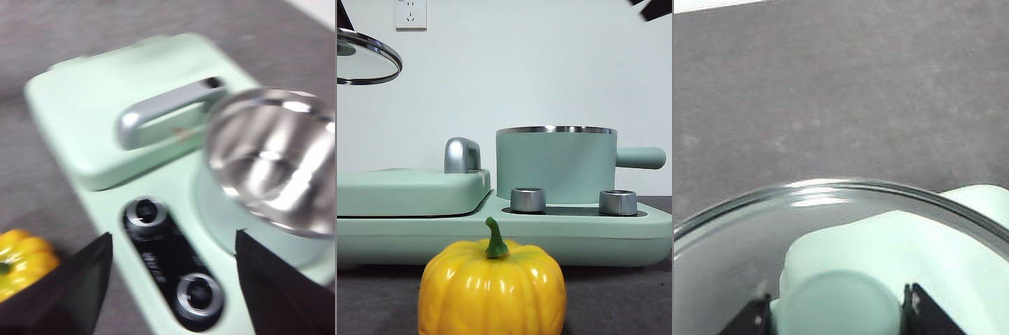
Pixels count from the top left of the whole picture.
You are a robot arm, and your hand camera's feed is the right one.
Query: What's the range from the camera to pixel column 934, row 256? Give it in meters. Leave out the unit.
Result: 0.180
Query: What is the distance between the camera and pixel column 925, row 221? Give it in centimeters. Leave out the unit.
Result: 18.7
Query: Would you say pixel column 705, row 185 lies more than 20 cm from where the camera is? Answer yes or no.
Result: Yes.
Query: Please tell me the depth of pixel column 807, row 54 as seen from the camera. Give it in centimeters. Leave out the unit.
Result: 57.6
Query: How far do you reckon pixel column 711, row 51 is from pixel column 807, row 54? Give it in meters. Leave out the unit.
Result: 0.104
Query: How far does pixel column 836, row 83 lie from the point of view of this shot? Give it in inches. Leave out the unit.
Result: 21.6
